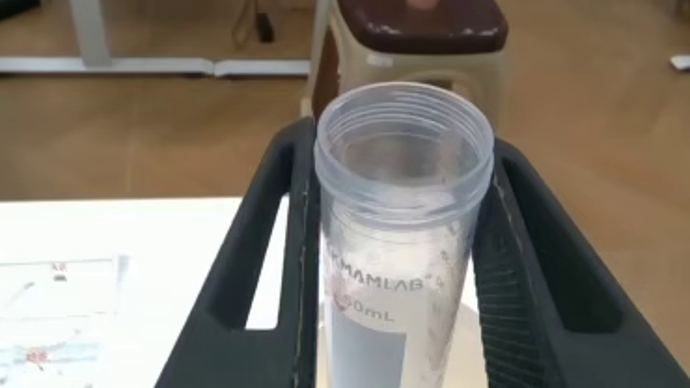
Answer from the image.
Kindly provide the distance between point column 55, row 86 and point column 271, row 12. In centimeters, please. ~70.3 centimeters
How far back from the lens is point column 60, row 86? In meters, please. 1.520 meters.
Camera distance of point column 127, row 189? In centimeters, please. Approximately 131.0 centimeters.
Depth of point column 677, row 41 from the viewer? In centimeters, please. Around 206.4 centimeters.
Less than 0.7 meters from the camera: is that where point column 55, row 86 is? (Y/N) N.
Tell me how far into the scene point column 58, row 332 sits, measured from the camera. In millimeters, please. 219 millimeters from the camera.
